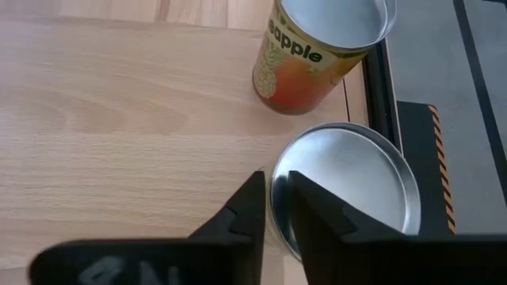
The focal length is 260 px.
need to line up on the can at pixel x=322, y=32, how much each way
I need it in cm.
Pointing the fingers straight at the can at pixel x=322, y=32 calls for a shift of 3 cm right and 6 cm up.
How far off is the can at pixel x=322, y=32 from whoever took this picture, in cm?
Relative to the camera, the can at pixel x=322, y=32 sits at a depth of 14 cm.
